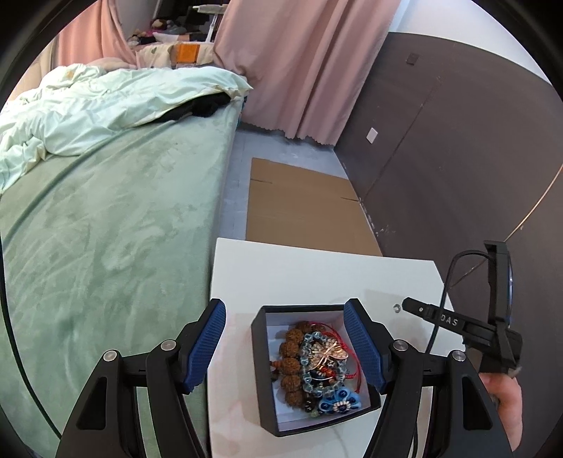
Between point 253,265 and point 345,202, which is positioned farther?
point 345,202

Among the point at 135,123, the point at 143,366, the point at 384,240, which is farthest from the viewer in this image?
the point at 384,240

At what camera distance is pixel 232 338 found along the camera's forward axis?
0.21 metres

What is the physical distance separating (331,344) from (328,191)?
1.17 meters

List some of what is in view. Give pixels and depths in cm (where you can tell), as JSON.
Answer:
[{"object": "table", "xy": [281, 267], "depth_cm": 28.8}, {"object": "ring", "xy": [396, 308]}, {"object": "dark wall panel", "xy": [439, 158], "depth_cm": 70.6}, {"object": "green bed", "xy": [105, 218], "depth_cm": 24.3}, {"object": "black box", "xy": [262, 369], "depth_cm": 17.0}]

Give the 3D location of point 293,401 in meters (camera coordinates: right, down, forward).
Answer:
(0.010, 0.147, 0.165)

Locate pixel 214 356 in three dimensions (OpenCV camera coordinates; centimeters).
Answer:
(-7.0, 11.4, 19.4)

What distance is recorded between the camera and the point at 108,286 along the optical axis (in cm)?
19.3

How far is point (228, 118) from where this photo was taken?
1.888 ft

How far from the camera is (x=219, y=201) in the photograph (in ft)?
1.24

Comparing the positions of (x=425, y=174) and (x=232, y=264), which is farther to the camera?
(x=425, y=174)

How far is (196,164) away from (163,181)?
0.278ft

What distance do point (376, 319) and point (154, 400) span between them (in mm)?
297

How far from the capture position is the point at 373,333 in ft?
0.27

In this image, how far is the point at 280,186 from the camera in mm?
1158

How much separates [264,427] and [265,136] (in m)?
1.70

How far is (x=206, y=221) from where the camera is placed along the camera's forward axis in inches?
12.25

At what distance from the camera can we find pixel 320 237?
3.296 feet
